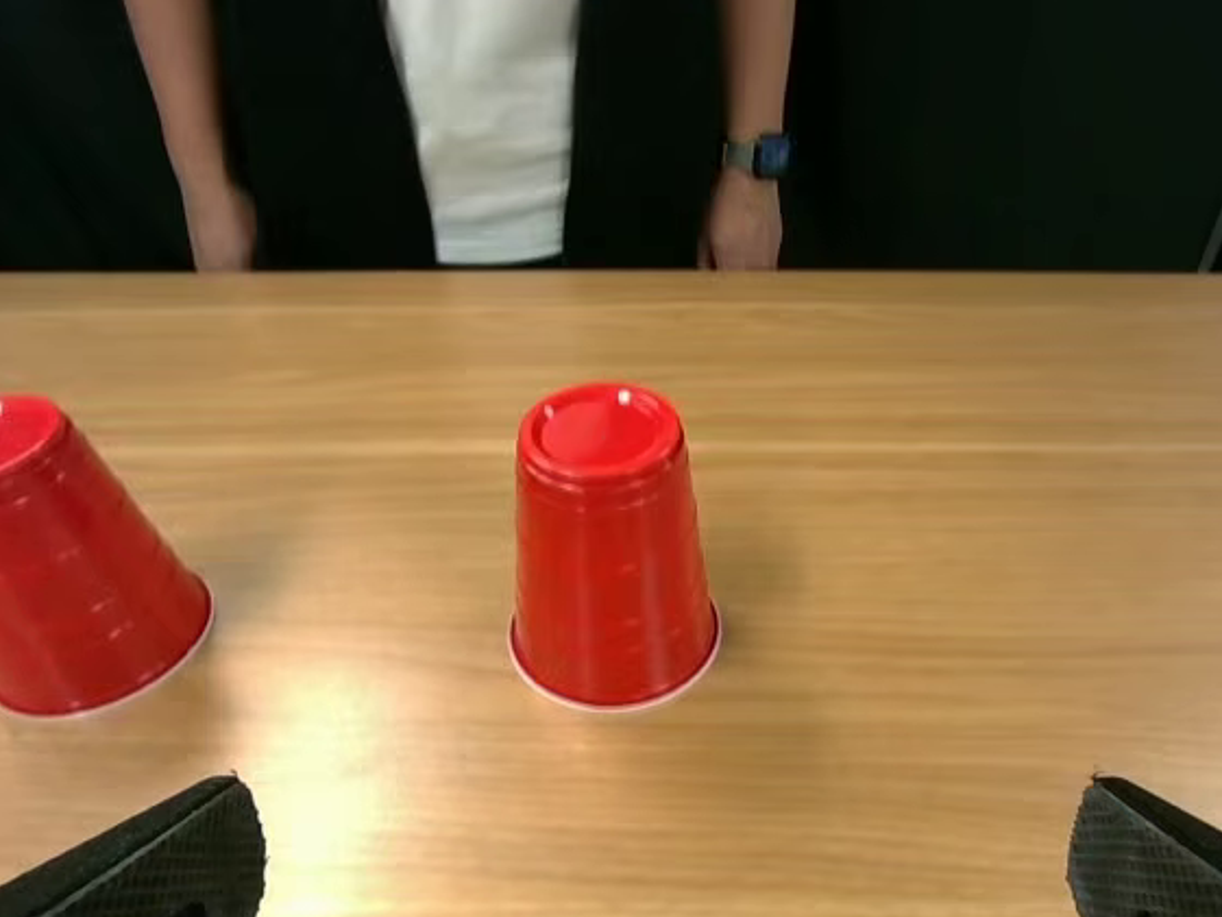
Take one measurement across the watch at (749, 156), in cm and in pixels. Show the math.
Physical span ≈ 5.3 cm
Endpoints: (724, 156), (789, 156)
Apparent span = 789 - 724 = 65 px
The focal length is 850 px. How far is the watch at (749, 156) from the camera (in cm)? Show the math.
Distance from the camera = focal length · physical span / apparent span = 850 · 5.3 / 65 = 69.3 cm
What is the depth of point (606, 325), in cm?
61.4
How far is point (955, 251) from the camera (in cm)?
94.1
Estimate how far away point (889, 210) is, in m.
0.902
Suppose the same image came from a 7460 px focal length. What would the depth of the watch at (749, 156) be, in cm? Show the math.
Distance from the camera = focal length · physical span / apparent span = 7460 · 5.3 / 65 = 608.3 cm
